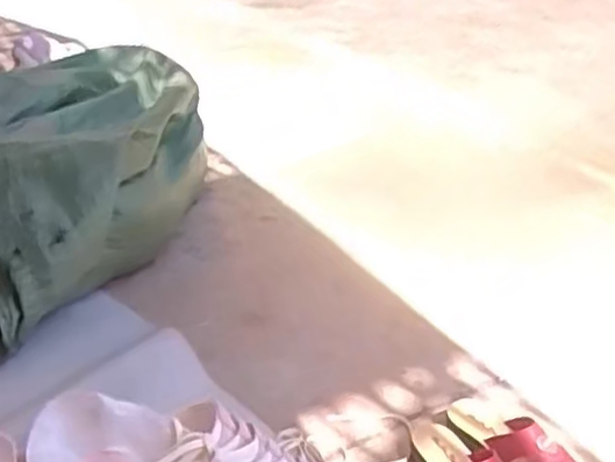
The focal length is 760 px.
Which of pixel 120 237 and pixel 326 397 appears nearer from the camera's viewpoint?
pixel 326 397

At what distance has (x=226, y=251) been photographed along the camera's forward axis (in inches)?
59.05

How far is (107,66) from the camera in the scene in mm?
1652

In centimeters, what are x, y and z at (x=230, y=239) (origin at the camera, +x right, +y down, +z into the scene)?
(-15.5, 1.7, 153.1)

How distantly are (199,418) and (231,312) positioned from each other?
536 mm

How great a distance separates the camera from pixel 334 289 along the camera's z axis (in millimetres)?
1395

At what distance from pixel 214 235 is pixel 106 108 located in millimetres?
324

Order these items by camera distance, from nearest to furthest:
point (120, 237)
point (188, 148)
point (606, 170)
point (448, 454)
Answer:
point (448, 454)
point (120, 237)
point (188, 148)
point (606, 170)

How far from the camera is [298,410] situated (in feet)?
3.681

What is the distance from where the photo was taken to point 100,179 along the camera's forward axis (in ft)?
4.022

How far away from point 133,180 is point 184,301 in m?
0.246

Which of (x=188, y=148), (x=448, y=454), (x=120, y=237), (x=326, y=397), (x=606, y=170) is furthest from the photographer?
(x=606, y=170)

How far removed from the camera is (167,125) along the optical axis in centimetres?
140.4

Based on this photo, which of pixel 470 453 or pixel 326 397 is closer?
pixel 470 453

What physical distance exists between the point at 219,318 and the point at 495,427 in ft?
1.762

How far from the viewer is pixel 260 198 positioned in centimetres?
171.8

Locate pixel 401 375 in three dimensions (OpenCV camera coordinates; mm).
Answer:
(148, 227, 1189)

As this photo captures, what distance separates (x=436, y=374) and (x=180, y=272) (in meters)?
0.538

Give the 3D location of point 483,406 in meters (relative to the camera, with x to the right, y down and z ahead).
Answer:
(0.256, 0.257, 1.102)

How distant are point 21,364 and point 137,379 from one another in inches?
10.05

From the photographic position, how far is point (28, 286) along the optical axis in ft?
3.860

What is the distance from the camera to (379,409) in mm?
1129

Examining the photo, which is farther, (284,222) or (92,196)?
(284,222)
